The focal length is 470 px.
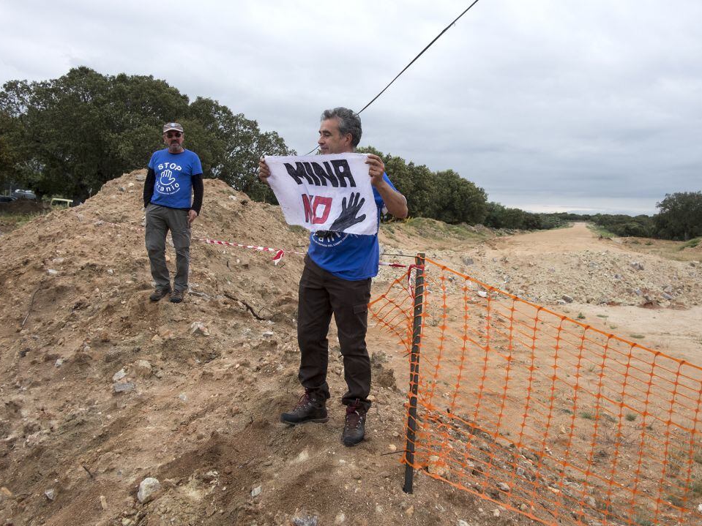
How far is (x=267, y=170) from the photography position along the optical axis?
3280 millimetres

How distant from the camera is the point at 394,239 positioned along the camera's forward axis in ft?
63.5

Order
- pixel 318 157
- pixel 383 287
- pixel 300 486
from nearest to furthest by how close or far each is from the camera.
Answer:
pixel 300 486, pixel 318 157, pixel 383 287

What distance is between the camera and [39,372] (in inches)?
168

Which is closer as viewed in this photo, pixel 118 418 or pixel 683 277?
pixel 118 418

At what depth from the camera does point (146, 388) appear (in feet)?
12.8

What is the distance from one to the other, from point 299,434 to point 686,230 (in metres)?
47.0

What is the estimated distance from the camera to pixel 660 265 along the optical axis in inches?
551

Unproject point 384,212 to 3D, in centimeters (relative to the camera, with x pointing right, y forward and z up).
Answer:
(22, 294, 32)

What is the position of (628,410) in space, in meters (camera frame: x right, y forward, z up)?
(3.02, 4.97, -1.61)

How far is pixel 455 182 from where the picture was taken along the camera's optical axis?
143ft

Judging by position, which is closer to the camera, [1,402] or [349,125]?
[349,125]

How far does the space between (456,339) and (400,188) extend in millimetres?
26962

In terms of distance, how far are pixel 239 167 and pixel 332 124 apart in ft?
83.6

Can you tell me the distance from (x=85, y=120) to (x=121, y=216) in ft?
66.2

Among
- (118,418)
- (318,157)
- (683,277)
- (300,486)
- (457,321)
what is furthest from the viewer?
(683,277)

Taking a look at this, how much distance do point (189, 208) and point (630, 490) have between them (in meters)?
4.65

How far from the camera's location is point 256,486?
8.26 ft

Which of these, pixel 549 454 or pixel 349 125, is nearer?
pixel 349 125

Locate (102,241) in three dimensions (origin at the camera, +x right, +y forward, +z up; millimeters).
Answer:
(-3517, 6693, 301)

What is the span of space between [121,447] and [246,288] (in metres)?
3.61

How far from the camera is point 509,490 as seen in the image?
2820 millimetres

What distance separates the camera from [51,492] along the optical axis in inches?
113
